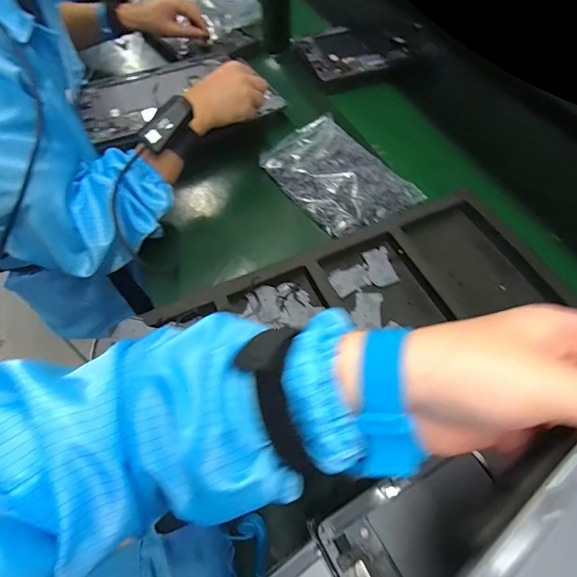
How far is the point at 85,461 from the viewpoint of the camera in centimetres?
20.3

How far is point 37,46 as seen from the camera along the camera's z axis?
467 mm

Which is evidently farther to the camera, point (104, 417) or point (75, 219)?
point (75, 219)

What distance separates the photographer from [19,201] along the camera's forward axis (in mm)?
405

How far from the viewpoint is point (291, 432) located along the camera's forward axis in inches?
7.69

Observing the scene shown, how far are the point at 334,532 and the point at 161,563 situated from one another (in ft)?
1.050

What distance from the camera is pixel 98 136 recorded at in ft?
1.944

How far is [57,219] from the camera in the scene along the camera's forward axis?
0.432 meters

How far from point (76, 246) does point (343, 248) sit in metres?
0.308

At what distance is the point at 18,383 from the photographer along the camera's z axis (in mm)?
223

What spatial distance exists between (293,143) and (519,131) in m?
0.434

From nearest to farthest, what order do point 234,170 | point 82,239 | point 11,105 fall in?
point 11,105 < point 82,239 < point 234,170

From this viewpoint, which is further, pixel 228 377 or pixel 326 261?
pixel 326 261

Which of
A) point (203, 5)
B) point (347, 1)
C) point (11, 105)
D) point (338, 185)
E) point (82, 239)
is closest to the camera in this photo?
point (11, 105)

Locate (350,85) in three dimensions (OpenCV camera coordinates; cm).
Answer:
(10.8, -35.2, 71.1)

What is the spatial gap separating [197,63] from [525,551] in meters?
0.746

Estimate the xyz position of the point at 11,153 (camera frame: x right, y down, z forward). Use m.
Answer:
(-0.265, -0.129, 0.391)

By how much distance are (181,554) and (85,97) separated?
66.0cm

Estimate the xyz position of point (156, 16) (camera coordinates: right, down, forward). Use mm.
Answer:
(-218, -450, 679)

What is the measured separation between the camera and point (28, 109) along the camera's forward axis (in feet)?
1.312

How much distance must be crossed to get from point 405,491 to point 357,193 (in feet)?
1.218

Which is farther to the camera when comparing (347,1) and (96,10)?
(347,1)

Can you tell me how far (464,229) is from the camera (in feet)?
1.704
